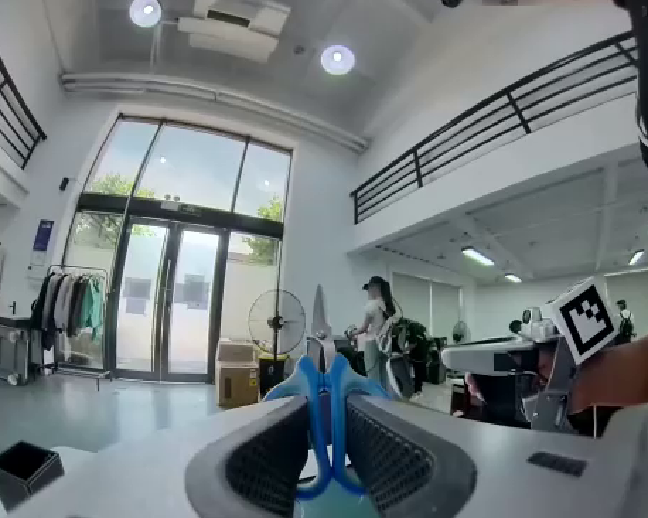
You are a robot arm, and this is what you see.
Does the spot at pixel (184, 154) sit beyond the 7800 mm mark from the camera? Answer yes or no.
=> no
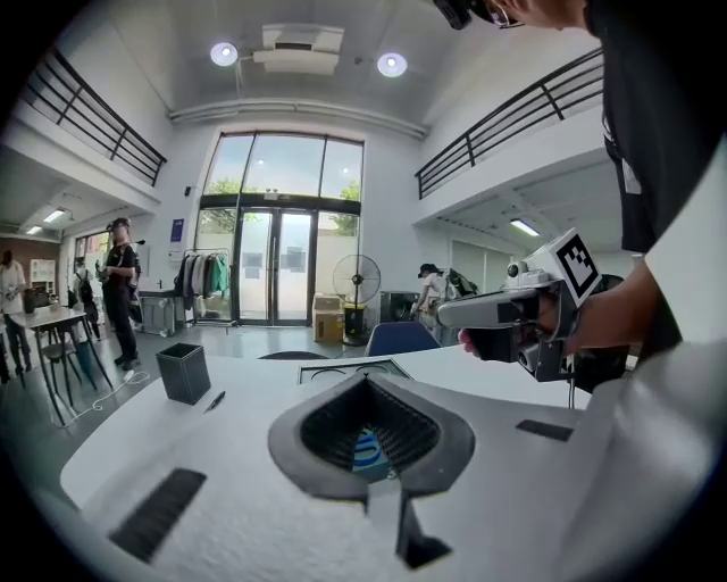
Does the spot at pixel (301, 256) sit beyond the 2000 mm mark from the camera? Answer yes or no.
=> yes
